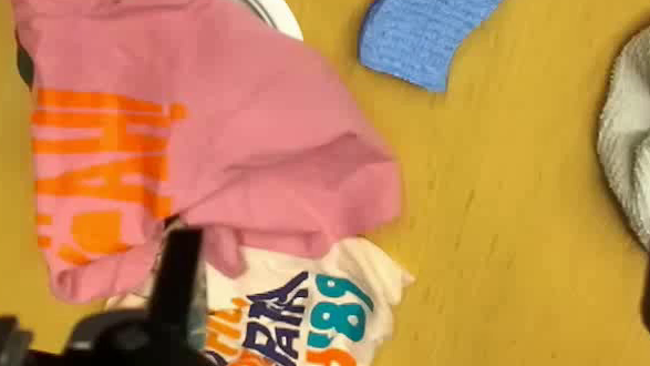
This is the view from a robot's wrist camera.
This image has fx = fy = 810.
Pixel x=406, y=115 is less than 89 centimeters from camera, true?
=> Yep
Can you tell how far pixel x=445, y=347 is from the camera? Give it in cm. Leave out the unit.
=> 69.4
Judge whether pixel x=523, y=103 lies more than 30 centimeters away from the camera.
=> Yep
Less than 30 centimeters between the lens and pixel x=334, y=190?
=> Nope
how far is pixel x=334, y=190 from pixel x=445, y=347 in real life
Give it in cm. Leave out the unit.
=> 21.6
I need to know: is pixel x=637, y=93 nearer the camera than pixel x=409, y=240 is?
=> Yep
distance from camera to pixel x=408, y=107? Give it in cm. Leave out the unit.
=> 58.2
